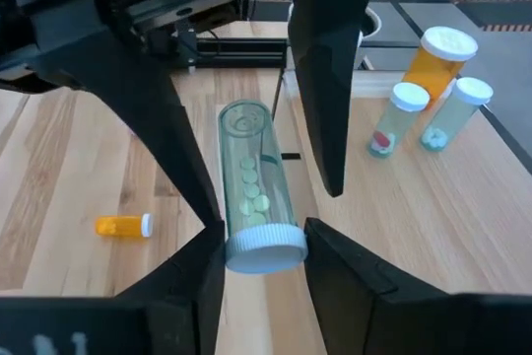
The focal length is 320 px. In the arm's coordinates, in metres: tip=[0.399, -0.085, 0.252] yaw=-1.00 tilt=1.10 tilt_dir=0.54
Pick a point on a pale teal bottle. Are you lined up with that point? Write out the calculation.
Pale teal bottle: at (251, 177)
Going straight down, the gripper lands at: (263, 232)
Offset right in the image ≈ -0.004 m
Offset up in the image ≈ 0.018 m
Image right, in the arm's axes = (cos(yaw), sin(yaw)) = (cos(-1.00), sin(-1.00)) = (0.540, -0.841)
Image up, in the arm's axes = (-sin(yaw), cos(yaw)) = (0.841, 0.540)
Move = offset right · image right + offset up · image up = -0.004 · (0.540, -0.841) + 0.018 · (0.841, 0.540) = (0.013, 0.013) m
Target = tip + move = (0.399, -0.085) + (0.013, 0.013) = (0.412, -0.072) m
Length of the move = √(0.013² + 0.013²) = 0.018 m
Lined up (within 0.02 m)? 0.018 < 0.02, so yes
